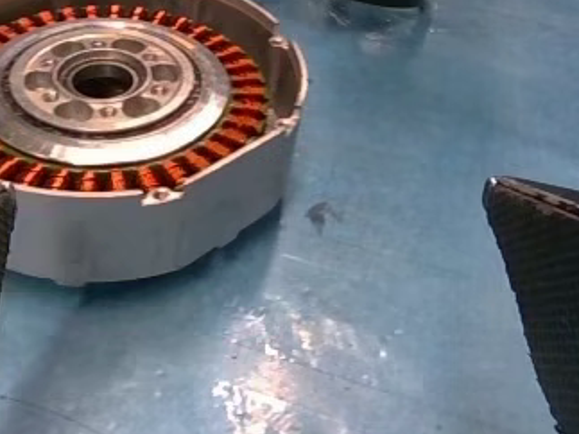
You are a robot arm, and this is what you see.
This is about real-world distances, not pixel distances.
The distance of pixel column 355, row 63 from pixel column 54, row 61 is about 10.6 cm.
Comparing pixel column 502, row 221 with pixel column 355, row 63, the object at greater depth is pixel column 355, row 63.
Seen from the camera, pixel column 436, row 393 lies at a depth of 14.4 cm.
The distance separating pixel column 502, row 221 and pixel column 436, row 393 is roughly 5.1 cm.
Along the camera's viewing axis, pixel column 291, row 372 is 14.3 cm out.
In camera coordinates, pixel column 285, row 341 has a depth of 14.8 cm.
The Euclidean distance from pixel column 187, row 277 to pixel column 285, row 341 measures 2.6 cm.
